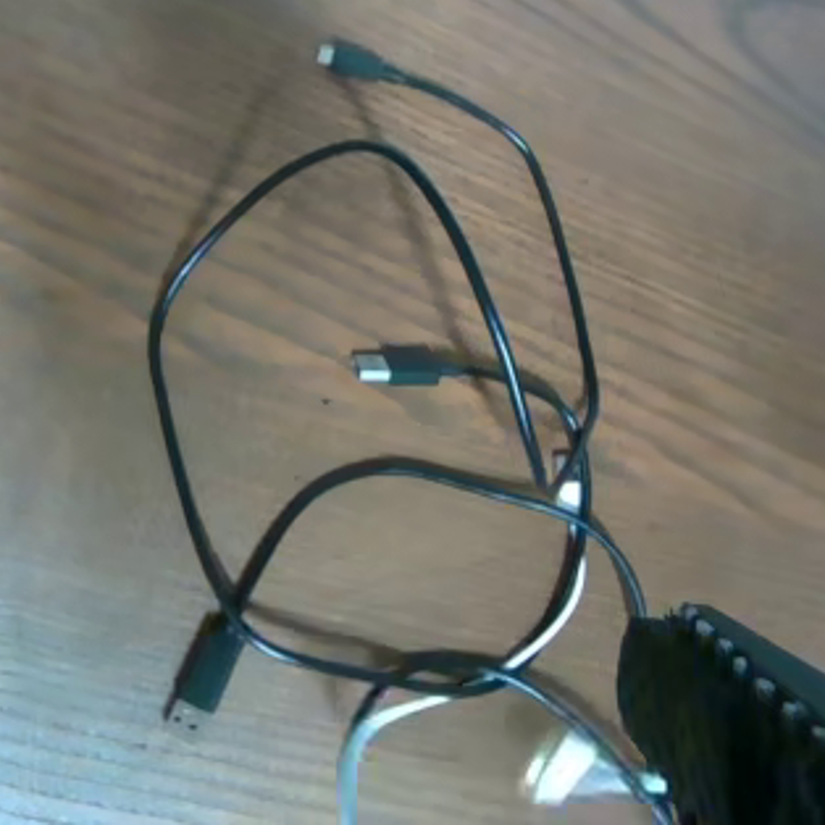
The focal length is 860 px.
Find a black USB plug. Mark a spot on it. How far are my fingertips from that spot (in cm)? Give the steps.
Where the fingertips would meet: pixel (291, 655), depth ≈ 9.5 cm
Black USB plug: pixel (216, 650), depth ≈ 30.8 cm
Forward = object depth − fingertip depth = 30.8 − 9.5 = 21.3 cm
Right of the fingertips ≈ -2.9 cm
Down from the fingertips ≈ 7.3 cm
Straight-line distance = √(forward² + right² + down²) = √(21.3² + (-2.9)² + 7.3²) = 22.7 cm
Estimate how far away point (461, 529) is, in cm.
34.7
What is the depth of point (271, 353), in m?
0.331
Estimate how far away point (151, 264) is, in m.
0.320
